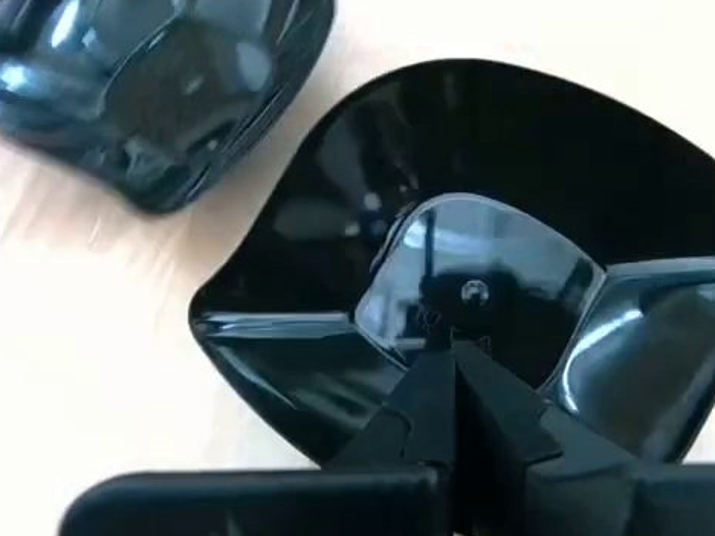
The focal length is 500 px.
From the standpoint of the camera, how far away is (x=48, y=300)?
0.12 m

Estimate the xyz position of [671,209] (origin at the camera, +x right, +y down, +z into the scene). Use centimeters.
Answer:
(7.9, -1.5, 11.7)

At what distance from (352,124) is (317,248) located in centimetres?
3.3

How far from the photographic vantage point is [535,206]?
122 millimetres

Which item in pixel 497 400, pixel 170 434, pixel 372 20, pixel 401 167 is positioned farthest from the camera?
pixel 372 20

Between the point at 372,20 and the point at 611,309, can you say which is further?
the point at 372,20

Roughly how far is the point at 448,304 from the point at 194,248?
0.06 m

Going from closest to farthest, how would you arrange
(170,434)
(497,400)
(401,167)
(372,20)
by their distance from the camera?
(497,400), (170,434), (401,167), (372,20)

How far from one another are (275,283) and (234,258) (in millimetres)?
12

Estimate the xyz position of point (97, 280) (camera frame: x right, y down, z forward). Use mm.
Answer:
(-60, 3, 118)

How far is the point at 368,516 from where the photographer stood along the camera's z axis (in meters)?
0.04

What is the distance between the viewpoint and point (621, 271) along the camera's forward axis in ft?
0.38

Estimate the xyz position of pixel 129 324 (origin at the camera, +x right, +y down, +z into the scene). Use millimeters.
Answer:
(-50, 13, 114)

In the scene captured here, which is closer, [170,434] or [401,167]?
[170,434]

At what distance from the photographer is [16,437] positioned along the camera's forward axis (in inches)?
4.18

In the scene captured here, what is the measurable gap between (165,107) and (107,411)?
6.5cm

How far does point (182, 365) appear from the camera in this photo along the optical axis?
0.362 feet

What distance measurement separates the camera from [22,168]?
0.13m

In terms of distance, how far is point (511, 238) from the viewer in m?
0.12

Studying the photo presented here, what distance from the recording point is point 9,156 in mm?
134

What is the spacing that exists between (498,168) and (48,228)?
111mm

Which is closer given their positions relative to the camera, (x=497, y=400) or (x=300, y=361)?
(x=497, y=400)

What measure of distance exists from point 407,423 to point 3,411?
9.0 cm
